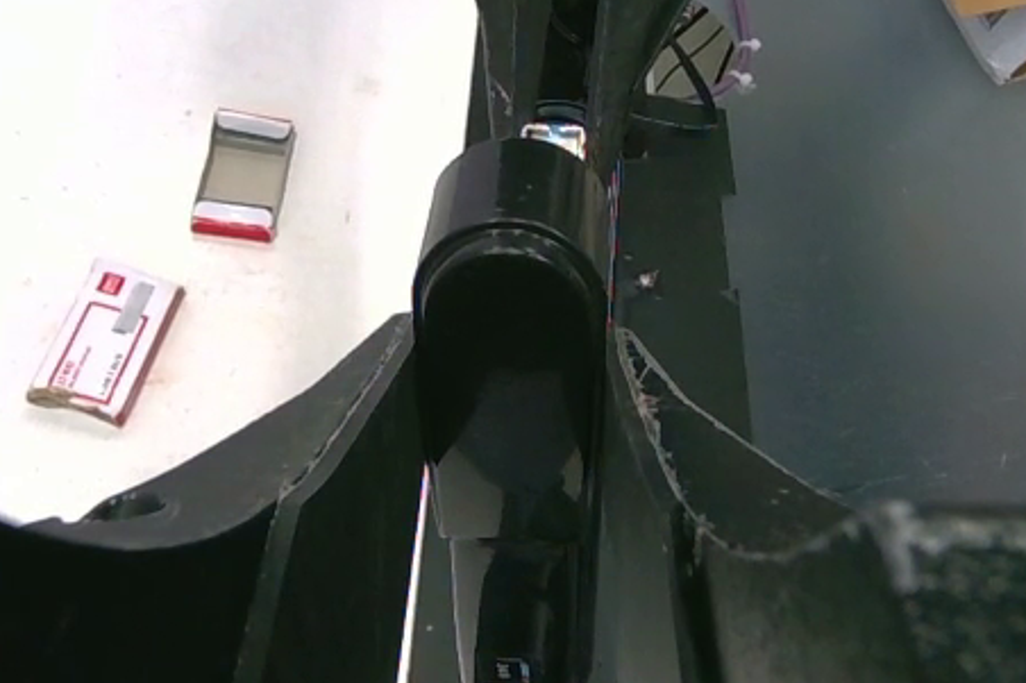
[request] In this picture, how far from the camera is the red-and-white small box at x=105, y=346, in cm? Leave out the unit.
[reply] 38.7
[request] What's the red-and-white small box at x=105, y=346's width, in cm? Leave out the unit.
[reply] 4.0
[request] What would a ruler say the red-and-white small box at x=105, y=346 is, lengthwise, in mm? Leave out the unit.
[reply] 66
